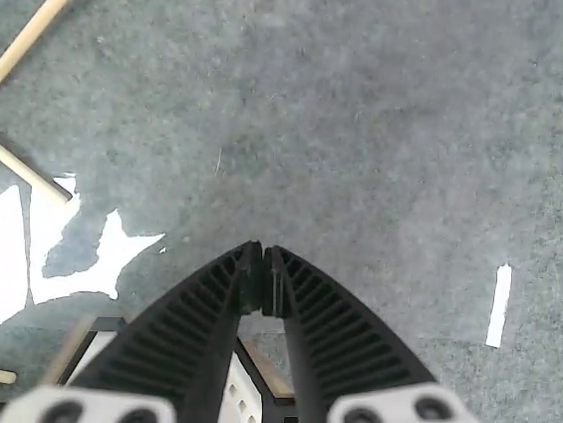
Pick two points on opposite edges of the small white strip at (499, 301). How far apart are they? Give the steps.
Actual size ≈ 5.2 cm
Opposite edges: (493, 346), (506, 263)
Apparent size = √((506 − 493)² + (346 − 263)²) = 84 px
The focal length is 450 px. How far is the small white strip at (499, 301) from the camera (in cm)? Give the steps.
Depth = focal length × actual size / apparent size = 450 × 5.2 / 84 = 27.9 cm
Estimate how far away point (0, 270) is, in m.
0.225
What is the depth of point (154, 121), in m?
0.218
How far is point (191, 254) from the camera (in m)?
0.235
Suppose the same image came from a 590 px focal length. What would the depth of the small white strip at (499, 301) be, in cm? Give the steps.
Depth = focal length × actual size / apparent size = 590 × 5.2 / 84 = 36.5 cm
